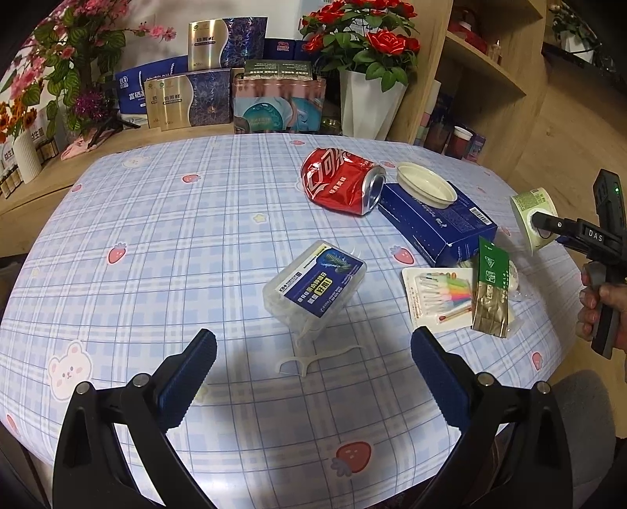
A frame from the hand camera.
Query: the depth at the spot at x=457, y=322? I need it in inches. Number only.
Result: 8.1
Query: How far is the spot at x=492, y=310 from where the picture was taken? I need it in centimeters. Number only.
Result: 20.2
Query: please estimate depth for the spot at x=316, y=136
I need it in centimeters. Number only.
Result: 47.7
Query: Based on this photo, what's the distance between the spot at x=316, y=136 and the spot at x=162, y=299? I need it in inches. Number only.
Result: 17.6
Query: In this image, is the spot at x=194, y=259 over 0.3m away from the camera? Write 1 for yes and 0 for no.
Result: 0
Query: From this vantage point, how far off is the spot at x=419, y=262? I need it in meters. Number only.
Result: 0.256
